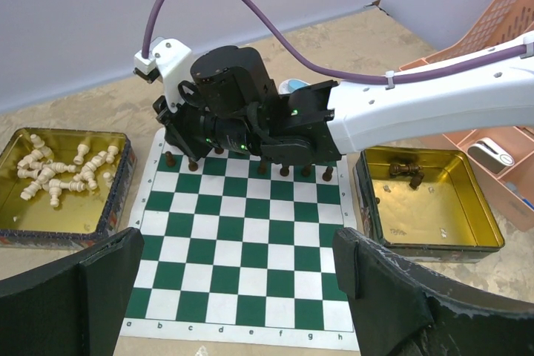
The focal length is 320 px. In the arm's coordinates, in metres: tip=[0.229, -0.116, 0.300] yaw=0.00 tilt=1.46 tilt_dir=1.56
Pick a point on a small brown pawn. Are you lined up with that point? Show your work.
Small brown pawn: pixel (326, 177)
Spot straight below the gripper: (239, 343)
Offset right in the picture ~ 0.133 m
Offset up in the picture ~ 0.244 m
Picture right, in the arm's axes = (cos(yaw), sin(yaw)) = (cos(0.00), sin(0.00)) = (1.000, 0.000)
Picture up, in the arm's axes = (-sin(yaw), cos(yaw)) = (0.000, 1.000)
Move = offset right * picture right + offset up * picture up = 0.133 * (1.000, 0.000) + 0.244 * (0.000, 1.000) = (0.133, 0.244) m
Target = tip + move = (0.229, -0.116) + (0.133, 0.244) = (0.362, 0.128) m
Length of the move = sqrt(0.133**2 + 0.244**2) = 0.278 m
Lined up (within 0.02 m)? 0.278 >= 0.02, so no
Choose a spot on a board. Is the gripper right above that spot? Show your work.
Board: pixel (234, 285)
Spot straight below the gripper: (239, 343)
Offset right in the picture ~ -0.009 m
Offset up in the picture ~ 0.070 m
Picture right, in the arm's axes = (cos(yaw), sin(yaw)) = (cos(0.00), sin(0.00)) = (1.000, 0.000)
Picture up, in the arm's axes = (-sin(yaw), cos(yaw)) = (0.000, 1.000)
Move = offset right * picture right + offset up * picture up = -0.009 * (1.000, 0.000) + 0.070 * (0.000, 1.000) = (-0.009, 0.070) m
Target = tip + move = (0.229, -0.116) + (-0.009, 0.070) = (0.220, -0.046) m
Length of the move = sqrt((-0.009)**2 + 0.070**2) = 0.071 m
Lined up (within 0.02 m)? 0.071 >= 0.02, so no
